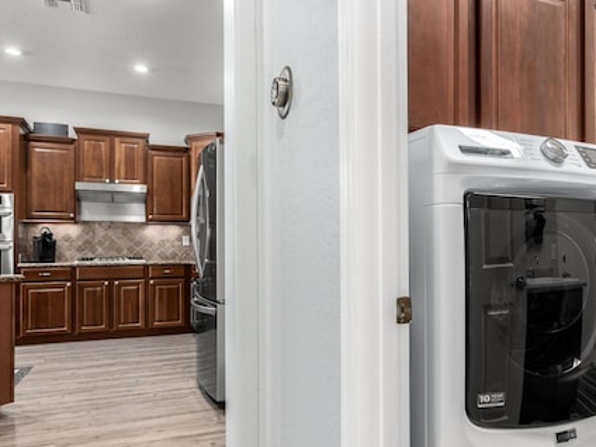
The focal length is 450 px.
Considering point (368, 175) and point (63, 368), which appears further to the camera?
point (63, 368)

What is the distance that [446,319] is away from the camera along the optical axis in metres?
1.01

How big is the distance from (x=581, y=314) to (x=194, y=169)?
557 centimetres

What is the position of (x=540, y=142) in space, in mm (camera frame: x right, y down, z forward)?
(694, -230, 1243)

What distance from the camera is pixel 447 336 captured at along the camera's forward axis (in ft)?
3.30

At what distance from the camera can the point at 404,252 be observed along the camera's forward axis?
3.04ft

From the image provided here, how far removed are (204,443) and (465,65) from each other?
239cm

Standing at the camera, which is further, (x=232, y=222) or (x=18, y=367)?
(x=18, y=367)

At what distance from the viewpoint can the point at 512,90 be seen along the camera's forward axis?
1813mm

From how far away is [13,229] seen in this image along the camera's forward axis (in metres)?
5.40

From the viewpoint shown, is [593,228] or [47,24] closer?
[593,228]

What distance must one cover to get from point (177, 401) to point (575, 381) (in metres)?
2.85

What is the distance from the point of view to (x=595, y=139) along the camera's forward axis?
193 cm

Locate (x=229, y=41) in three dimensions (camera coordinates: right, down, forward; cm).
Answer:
(-25, -68, 176)

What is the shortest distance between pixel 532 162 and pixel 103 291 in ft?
18.0

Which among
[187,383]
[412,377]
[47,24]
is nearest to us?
[412,377]

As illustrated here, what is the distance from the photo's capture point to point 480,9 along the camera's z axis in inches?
69.7

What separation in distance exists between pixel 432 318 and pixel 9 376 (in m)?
3.16

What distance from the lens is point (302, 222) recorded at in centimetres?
125

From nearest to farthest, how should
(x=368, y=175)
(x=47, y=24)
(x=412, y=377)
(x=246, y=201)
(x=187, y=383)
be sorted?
(x=368, y=175) < (x=412, y=377) < (x=246, y=201) < (x=187, y=383) < (x=47, y=24)

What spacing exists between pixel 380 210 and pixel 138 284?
5.44m

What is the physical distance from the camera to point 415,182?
1.15 m

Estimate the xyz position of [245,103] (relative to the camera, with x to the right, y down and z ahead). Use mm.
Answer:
(-189, -439, 1697)
